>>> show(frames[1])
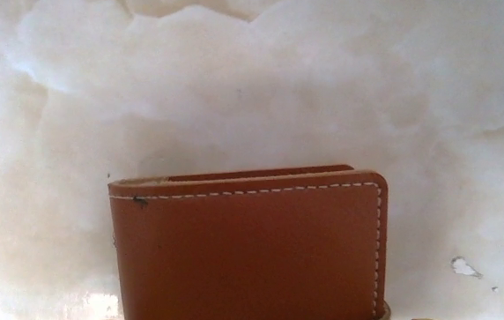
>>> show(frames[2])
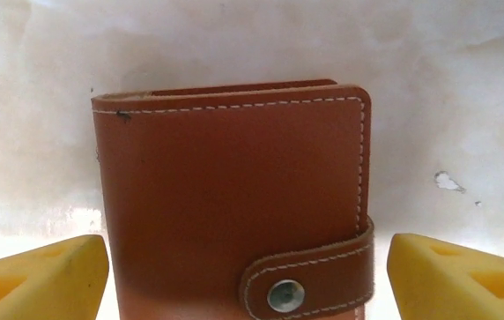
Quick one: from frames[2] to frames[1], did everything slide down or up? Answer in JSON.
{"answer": "down"}

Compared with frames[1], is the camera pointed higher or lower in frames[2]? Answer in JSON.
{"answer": "lower"}

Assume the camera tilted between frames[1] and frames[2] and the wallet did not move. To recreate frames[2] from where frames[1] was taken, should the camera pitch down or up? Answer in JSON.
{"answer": "down"}

